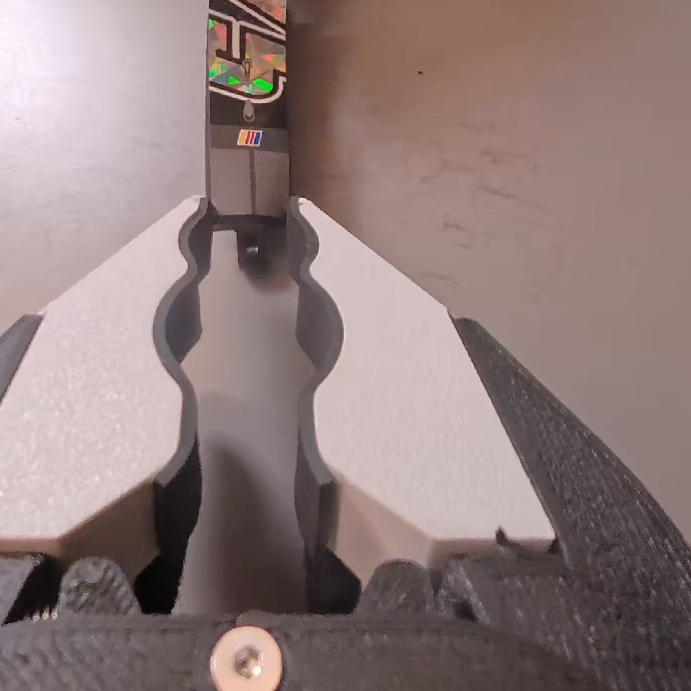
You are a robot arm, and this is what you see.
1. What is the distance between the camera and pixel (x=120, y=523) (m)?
Around 0.07 meters.
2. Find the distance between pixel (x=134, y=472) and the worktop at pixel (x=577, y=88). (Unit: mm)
Around 168 millimeters.
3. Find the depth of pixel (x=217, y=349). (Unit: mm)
Around 160 millimeters.
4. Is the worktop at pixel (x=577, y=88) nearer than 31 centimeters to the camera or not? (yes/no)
Yes.
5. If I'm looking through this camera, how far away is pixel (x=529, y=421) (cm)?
Around 9 centimeters.
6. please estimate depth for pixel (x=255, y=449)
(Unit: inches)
Around 6 inches.
